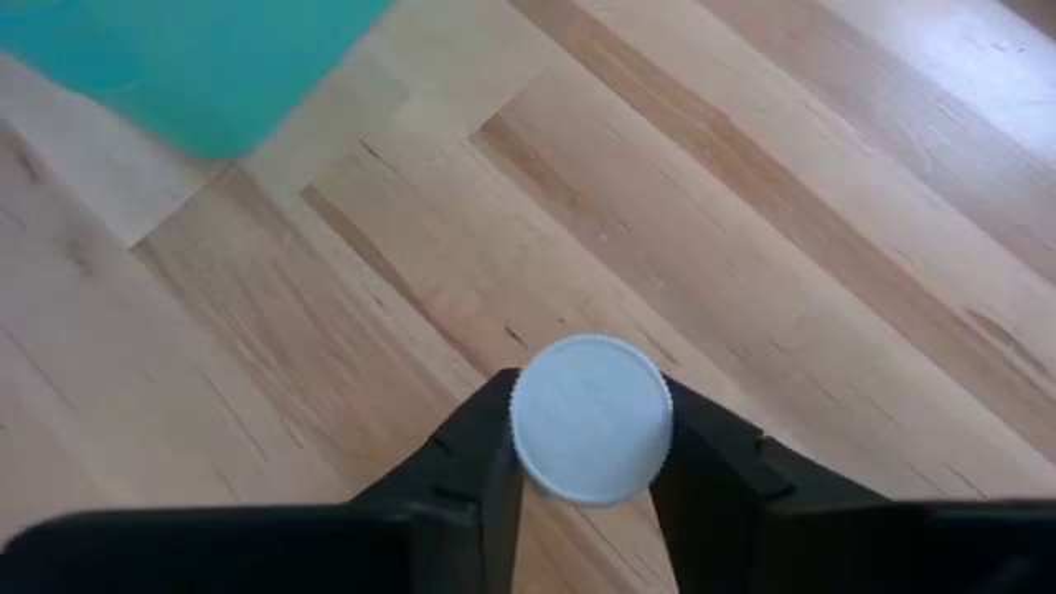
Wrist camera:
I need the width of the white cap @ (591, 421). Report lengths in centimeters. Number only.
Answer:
2.6
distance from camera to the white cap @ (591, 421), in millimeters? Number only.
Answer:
85
